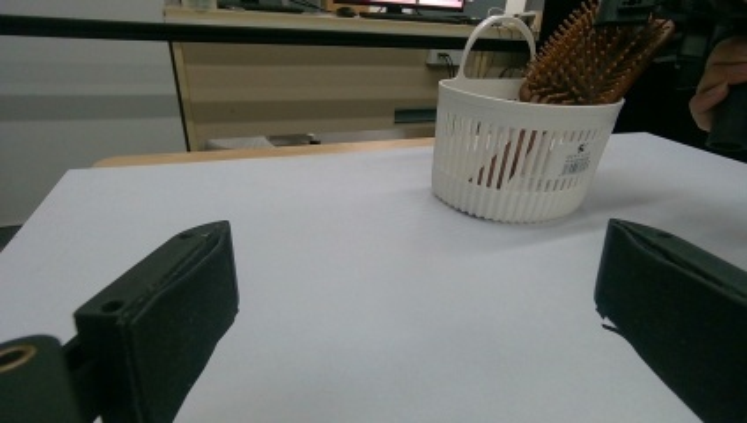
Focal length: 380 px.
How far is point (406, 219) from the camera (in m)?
0.320
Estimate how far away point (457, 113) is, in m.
0.303
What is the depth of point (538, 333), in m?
0.211
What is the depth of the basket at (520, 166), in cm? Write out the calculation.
Physical span ~ 14.5 cm
Edge pixels: (440, 90), (596, 168)
Span in the image = sqrt((596 - 440)**2 + (168 - 90)**2) = 174 px
Depth = focal length * physical span / span in the image = 380 * 14.5 / 174 = 31.7 cm
